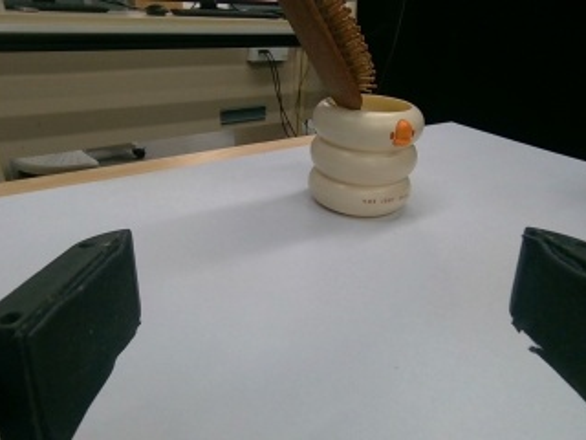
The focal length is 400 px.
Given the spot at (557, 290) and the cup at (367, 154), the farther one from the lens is the cup at (367, 154).
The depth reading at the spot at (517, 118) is 54 in.
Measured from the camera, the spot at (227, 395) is 8 in away.
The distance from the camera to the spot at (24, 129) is 49 in.
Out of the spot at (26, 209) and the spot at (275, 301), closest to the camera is the spot at (275, 301).
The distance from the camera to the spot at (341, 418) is 8 in.
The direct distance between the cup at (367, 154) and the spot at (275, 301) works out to 6 in.
